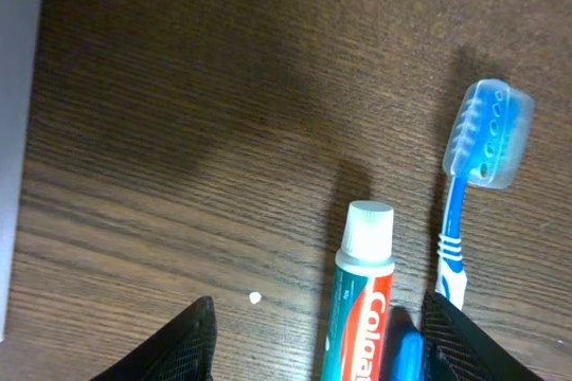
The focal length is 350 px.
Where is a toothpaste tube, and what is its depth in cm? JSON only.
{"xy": [364, 260], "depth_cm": 12.1}
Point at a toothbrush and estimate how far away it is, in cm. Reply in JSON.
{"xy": [492, 126], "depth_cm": 12.0}
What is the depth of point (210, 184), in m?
0.133
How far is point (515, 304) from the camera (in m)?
0.151
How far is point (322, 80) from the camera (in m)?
0.130
